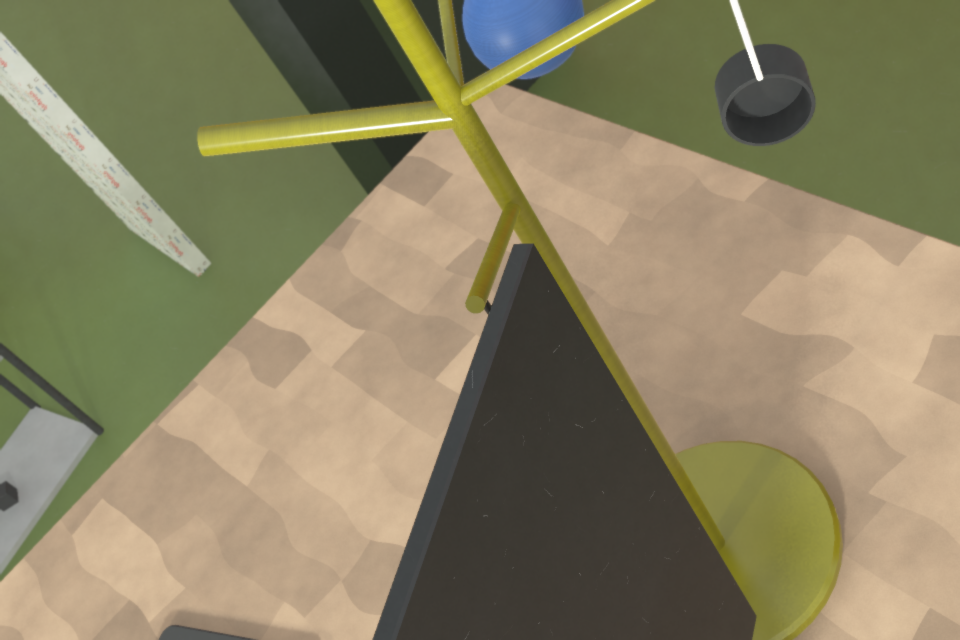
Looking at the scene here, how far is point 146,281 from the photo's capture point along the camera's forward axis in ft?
8.68

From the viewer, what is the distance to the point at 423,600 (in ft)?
1.22

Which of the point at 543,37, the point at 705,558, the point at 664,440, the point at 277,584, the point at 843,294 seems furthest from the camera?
the point at 277,584

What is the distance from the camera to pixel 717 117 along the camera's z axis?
87.26 inches

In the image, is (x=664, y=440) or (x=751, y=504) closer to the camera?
(x=664, y=440)

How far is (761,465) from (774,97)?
1.144 feet

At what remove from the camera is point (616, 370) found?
64.5 centimetres

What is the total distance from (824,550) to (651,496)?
0.28 metres

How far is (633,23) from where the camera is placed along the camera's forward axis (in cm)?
247.8

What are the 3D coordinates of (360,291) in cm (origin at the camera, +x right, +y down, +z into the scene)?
(-10.8, -2.6, 110.6)

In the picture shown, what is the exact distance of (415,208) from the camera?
1143 millimetres

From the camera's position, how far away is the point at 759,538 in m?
0.78

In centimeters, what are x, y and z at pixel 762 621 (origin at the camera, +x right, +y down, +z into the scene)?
(17.3, 18.4, 75.0)

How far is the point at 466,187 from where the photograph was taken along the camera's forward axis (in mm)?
1131

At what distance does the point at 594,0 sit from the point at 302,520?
1848 mm

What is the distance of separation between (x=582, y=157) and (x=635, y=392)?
0.46 meters

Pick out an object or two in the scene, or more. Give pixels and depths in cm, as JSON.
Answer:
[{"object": "cap", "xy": [765, 98], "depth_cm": 53.1}]

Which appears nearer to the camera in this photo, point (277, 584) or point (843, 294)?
point (843, 294)
